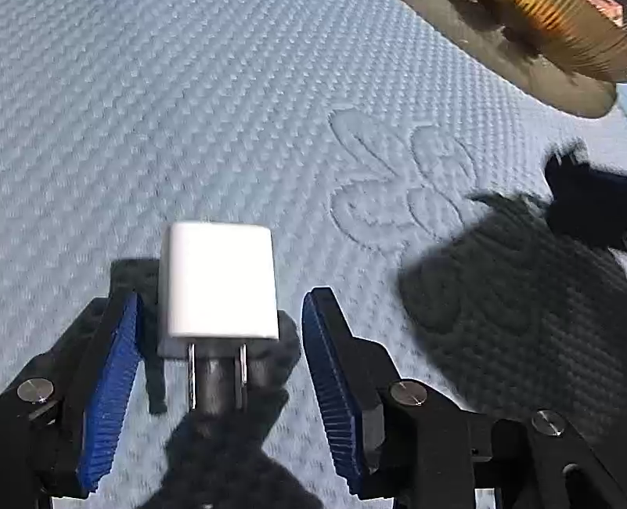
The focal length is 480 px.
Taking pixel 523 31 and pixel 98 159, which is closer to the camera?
pixel 98 159

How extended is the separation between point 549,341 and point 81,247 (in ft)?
0.561

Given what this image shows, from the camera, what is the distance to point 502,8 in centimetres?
26.6

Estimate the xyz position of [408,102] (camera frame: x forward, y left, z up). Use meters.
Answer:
(0.210, -0.045, 0.068)

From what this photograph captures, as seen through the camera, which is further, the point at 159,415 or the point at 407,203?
the point at 407,203

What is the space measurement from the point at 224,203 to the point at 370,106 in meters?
0.088

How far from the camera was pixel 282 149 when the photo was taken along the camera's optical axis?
6.58 inches

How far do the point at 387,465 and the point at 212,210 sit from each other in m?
0.096

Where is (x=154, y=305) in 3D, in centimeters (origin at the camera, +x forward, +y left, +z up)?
(12.3, 4.2, -1.4)

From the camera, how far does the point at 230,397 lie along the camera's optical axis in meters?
0.107

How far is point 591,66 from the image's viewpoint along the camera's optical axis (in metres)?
0.270

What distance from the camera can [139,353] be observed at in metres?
0.112

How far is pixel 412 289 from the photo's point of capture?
0.160 meters

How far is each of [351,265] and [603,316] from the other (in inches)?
5.34

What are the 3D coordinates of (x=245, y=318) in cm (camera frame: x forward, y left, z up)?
(10.3, 1.4, -1.4)

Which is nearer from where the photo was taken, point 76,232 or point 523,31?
point 76,232

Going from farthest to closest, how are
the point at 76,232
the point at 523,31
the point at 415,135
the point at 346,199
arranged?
the point at 523,31
the point at 415,135
the point at 346,199
the point at 76,232

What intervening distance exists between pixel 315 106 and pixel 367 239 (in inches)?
2.38

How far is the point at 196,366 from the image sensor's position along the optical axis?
10.6 cm

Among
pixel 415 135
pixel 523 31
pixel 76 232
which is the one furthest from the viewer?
pixel 523 31

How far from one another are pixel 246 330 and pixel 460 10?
11.13 inches

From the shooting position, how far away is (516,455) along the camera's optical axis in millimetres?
77

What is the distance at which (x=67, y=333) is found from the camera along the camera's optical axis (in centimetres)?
10.9
